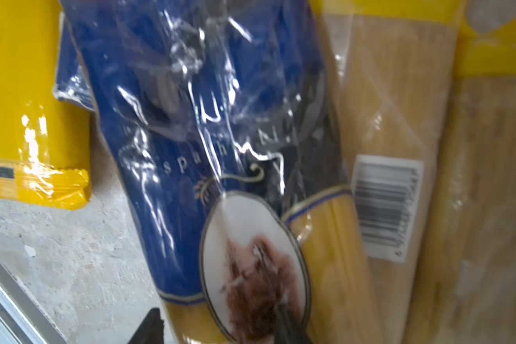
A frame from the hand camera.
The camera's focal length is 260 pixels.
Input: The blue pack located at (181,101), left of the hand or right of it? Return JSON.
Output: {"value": "left"}
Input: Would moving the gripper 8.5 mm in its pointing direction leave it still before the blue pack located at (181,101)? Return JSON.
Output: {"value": true}
